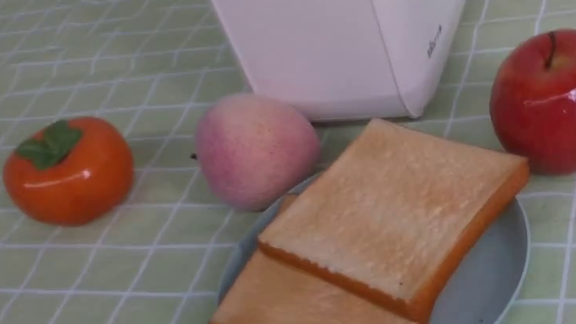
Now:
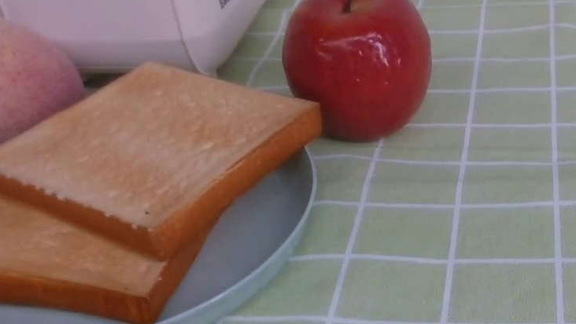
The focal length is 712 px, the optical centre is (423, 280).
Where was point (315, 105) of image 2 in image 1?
[524, 160]
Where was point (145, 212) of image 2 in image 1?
[400, 283]
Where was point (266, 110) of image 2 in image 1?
[481, 168]
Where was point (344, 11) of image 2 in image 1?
[546, 68]
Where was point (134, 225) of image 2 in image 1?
[394, 297]
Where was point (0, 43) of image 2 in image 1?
[257, 123]
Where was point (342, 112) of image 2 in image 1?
[546, 158]
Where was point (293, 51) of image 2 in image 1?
[501, 109]
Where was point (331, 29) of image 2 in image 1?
[536, 89]
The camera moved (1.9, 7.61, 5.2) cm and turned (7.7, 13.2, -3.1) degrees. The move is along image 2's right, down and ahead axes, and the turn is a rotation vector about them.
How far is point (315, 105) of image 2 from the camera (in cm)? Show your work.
In image 1: (524, 160)
Lens distortion: small
Without the rotation = (524, 160) rotated by (-7.7, -13.2, 3.1) degrees = (362, 259)
Shift in y = 259 - 105 = 154 px
Pixels from centre = 259 - 280 = -21 px
Depth = (focal length · move down - pixels from centre · move ahead) / shift = (712 · 7.61 - (-21) · 5.2) / 154 = (5418.32 - (-109.2)) / 154 = 5527.52 / 154 = 35.9 cm
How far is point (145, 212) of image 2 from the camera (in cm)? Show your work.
In image 1: (400, 283)
Lens distortion: small
Without the rotation = (400, 283) rotated by (-7.7, -13.2, 3.1) degrees = (227, 376)
Shift in y = 376 - 212 = 164 px
Pixels from centre = 376 - 280 = 96 px
Depth = (focal length · move down - pixels from centre · move ahead) / shift = (712 · 7.61 - 96 · 5.2) / 164 = (5418.32 - 499.2) / 164 = 4919.12 / 164 = 30.0 cm
